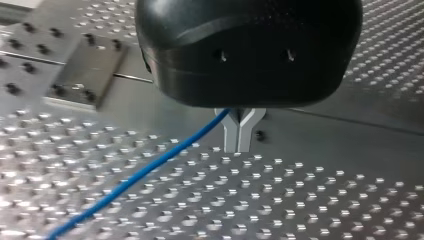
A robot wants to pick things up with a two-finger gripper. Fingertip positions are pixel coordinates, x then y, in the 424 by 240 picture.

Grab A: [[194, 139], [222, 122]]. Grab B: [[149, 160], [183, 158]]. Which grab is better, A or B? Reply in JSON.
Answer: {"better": "A", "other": "slips"}

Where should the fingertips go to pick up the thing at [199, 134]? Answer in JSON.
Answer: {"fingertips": [[157, 147], [175, 171]]}

